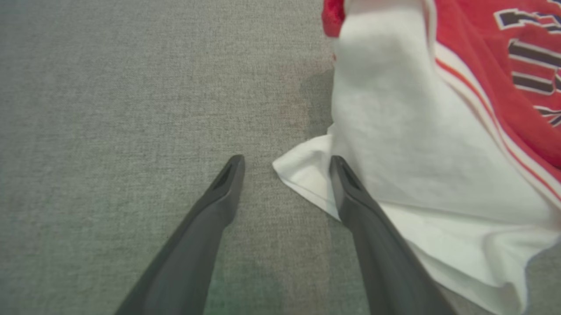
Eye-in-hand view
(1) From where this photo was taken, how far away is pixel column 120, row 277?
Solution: ~8.0 centimeters
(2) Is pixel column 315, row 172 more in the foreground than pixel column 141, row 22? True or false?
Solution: true
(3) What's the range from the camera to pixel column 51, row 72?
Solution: ~11.8 centimeters
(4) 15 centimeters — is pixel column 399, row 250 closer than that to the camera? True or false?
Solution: true
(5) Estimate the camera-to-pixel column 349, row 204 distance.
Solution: ~8.1 centimeters
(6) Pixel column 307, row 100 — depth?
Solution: ~11.9 centimeters
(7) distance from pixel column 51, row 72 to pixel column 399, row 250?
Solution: ~19.3 centimeters
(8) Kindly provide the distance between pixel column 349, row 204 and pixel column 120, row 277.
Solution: ~9.3 centimeters
